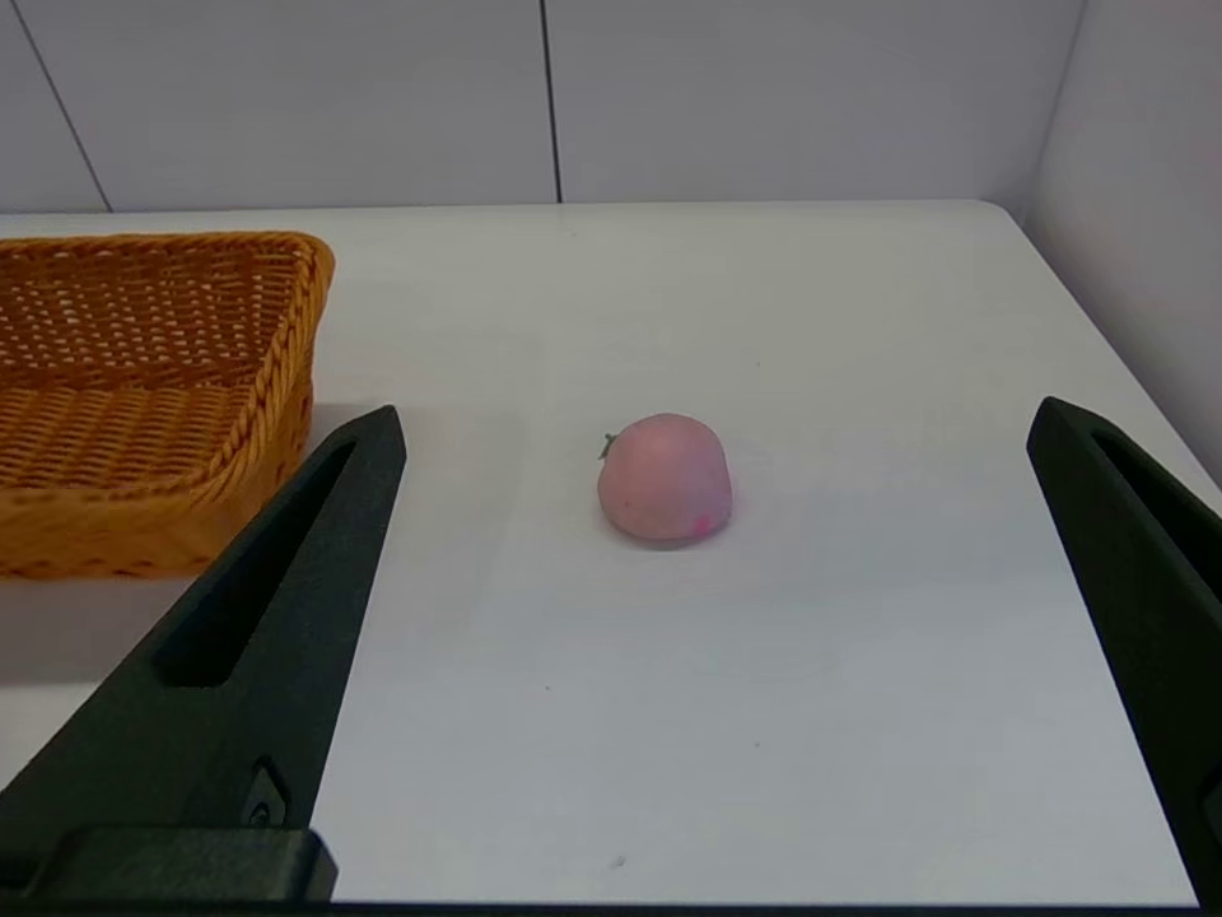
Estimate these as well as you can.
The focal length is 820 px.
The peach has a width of 0.057 meters.
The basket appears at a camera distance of 0.451 meters.
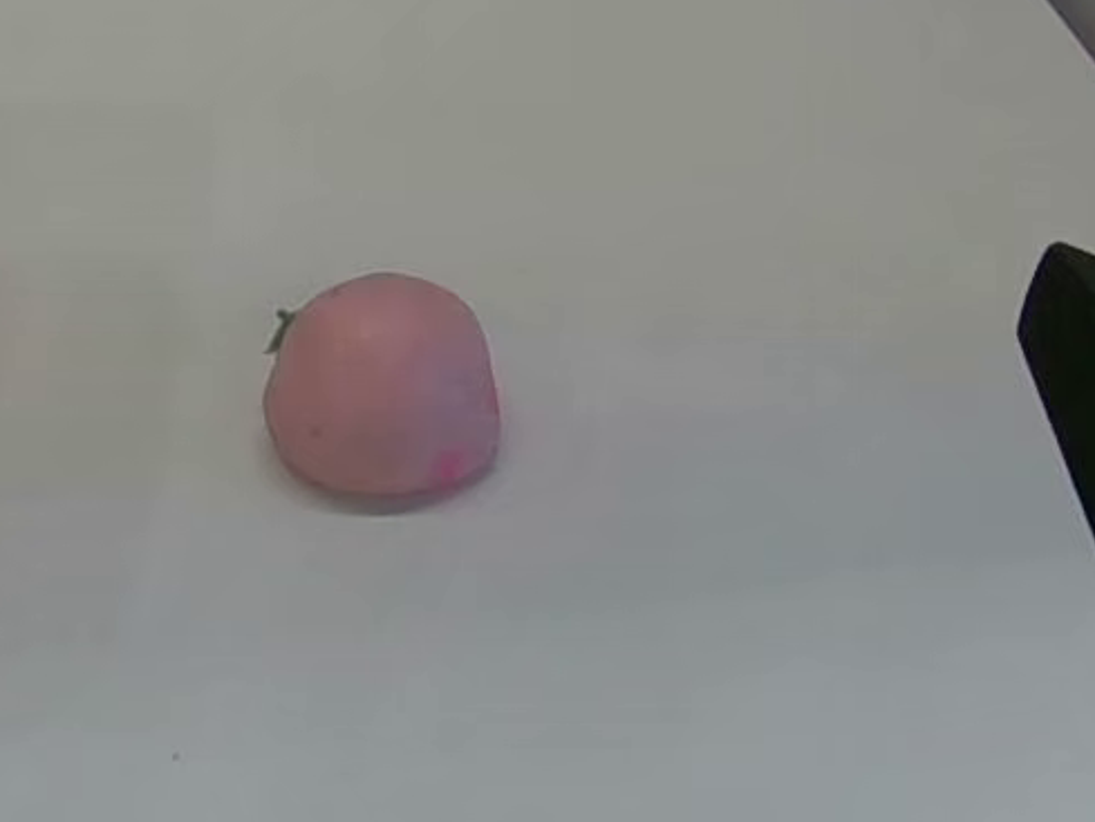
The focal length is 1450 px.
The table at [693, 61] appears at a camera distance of 0.545 meters.
